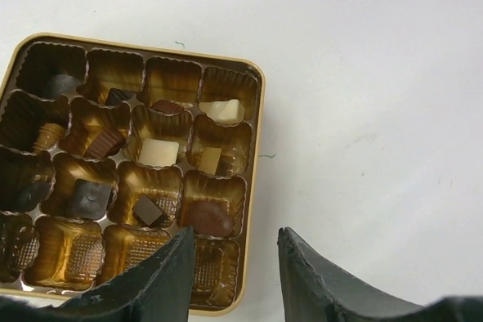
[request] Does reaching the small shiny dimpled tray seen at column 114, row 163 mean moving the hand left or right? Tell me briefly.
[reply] Left!
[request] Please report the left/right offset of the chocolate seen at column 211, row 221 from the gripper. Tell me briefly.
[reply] Estimate: 0.7in left.
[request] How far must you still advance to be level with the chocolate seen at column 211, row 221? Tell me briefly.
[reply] Estimated 2.5in.
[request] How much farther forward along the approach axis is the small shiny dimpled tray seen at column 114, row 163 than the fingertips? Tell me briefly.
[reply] Estimated 3.1in.
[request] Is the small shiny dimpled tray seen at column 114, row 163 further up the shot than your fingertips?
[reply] Yes.
